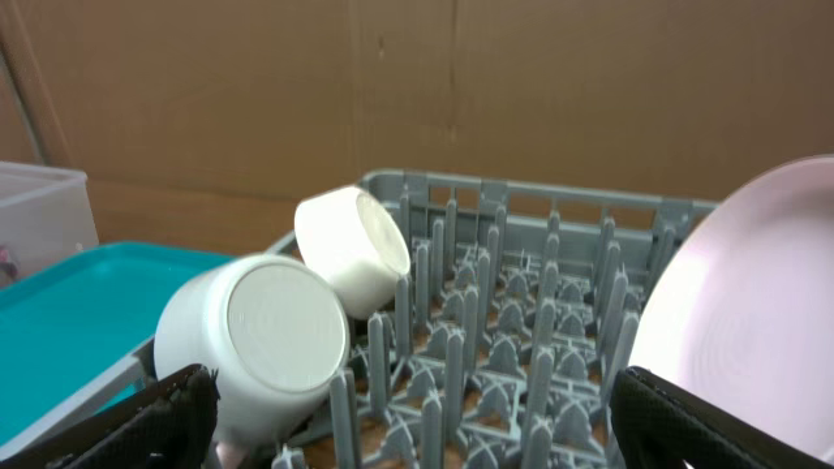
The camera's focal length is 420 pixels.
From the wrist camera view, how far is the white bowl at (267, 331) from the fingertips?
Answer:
0.172 m.
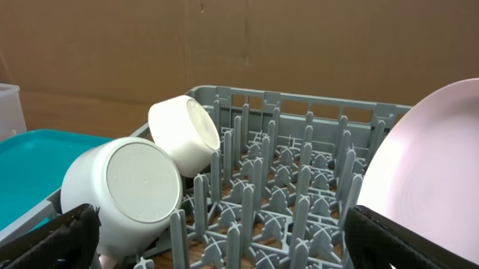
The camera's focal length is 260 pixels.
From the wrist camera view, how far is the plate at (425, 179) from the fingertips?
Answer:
0.249 m.
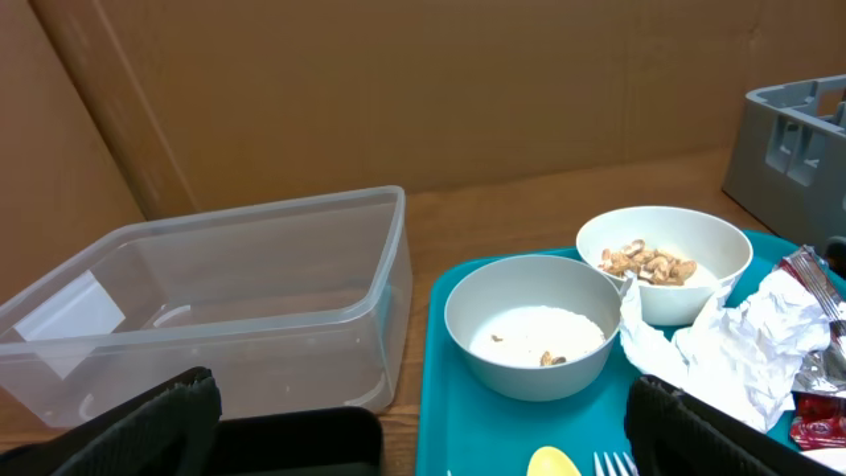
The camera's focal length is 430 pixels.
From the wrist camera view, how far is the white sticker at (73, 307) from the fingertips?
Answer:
0.431 m.
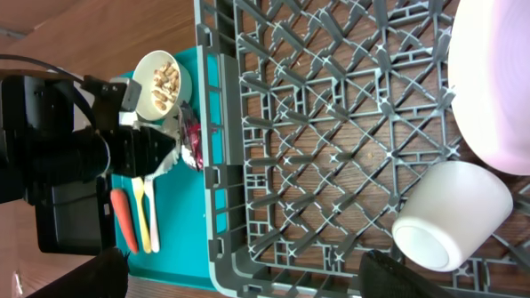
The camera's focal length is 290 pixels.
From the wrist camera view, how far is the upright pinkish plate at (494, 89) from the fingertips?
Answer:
0.289 m.
